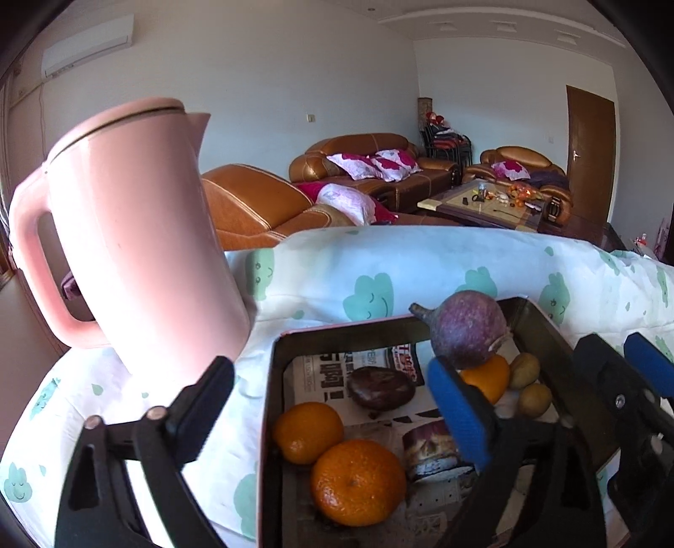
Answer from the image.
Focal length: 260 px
How far back from the lens is the dark brown fruit seen at (381, 388)? Use a full sentence.
The dark brown fruit seen at (381, 388) lies at roughly 5.7 inches from the camera.

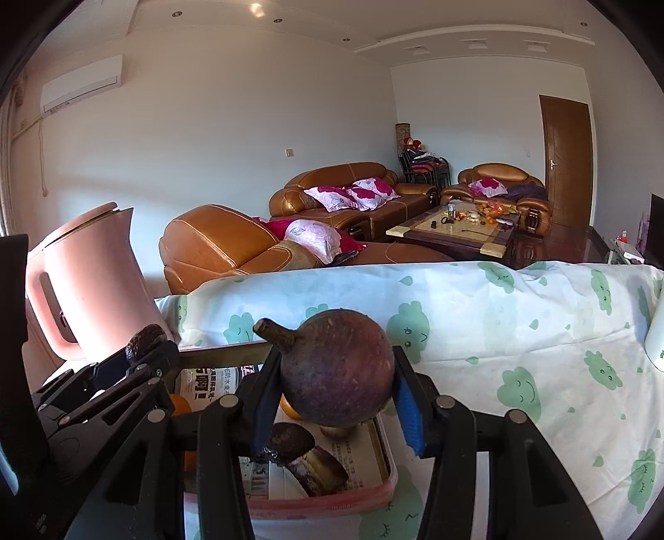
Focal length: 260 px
How far back from the lens is the surface at (256, 172)? Use a full sentence.
The surface at (256, 172) lies at roughly 90.5 inches from the camera.

